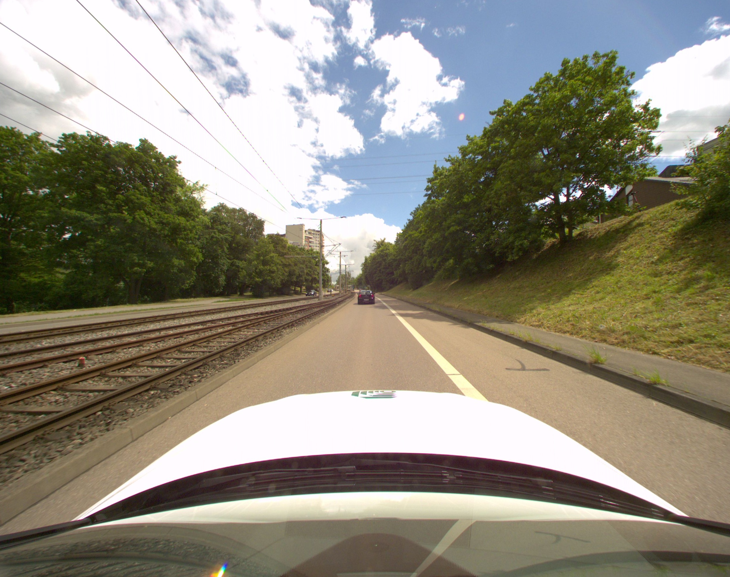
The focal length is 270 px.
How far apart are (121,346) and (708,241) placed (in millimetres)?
17422

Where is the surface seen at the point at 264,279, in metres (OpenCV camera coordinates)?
(-16.95, -1.13, 43.63)

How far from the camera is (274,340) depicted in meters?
7.66

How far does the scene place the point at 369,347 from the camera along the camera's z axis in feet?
23.6

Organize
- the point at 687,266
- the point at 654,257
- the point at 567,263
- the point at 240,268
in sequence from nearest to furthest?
the point at 687,266
the point at 654,257
the point at 567,263
the point at 240,268

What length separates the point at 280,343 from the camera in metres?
7.28

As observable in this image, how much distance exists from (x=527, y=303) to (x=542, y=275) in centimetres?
409

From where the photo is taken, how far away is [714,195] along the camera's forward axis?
9299mm

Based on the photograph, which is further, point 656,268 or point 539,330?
point 656,268

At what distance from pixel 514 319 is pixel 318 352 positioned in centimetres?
775

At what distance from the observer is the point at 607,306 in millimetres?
7699

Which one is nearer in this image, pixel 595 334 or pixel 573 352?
pixel 573 352

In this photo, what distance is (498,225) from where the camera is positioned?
21280 millimetres

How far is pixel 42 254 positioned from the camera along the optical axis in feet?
95.5

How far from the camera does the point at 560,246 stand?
58.4ft

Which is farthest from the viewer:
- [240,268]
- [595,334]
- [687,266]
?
[240,268]

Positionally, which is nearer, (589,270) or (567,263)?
(589,270)

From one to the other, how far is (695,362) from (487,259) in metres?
22.4

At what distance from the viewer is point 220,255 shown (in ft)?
142

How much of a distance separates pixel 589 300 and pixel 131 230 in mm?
36785

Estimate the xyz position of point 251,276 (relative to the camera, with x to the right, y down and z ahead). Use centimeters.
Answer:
(-1859, -156, 4298)

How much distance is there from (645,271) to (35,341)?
1915cm

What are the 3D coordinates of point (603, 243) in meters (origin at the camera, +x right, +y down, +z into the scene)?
(11.71, -2.14, 13.69)
